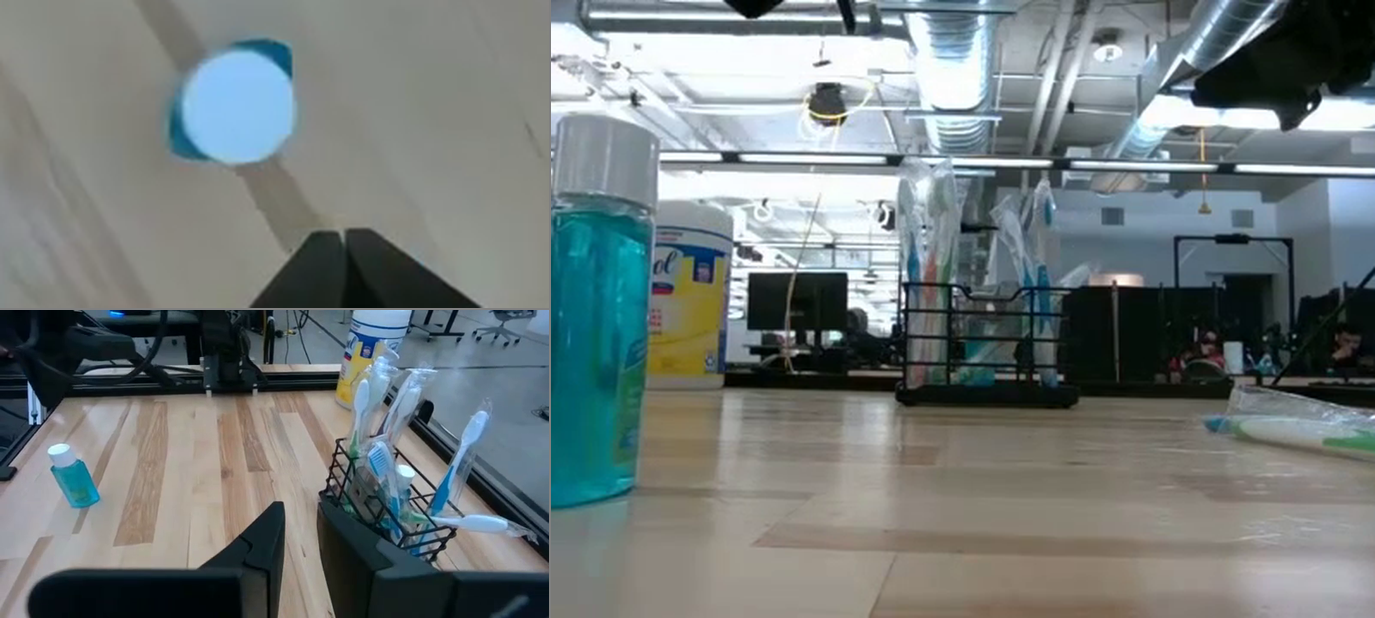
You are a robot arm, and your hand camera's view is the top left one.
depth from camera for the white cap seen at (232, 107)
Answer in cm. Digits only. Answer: 15.1
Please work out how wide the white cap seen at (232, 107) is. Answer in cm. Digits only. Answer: 2.3
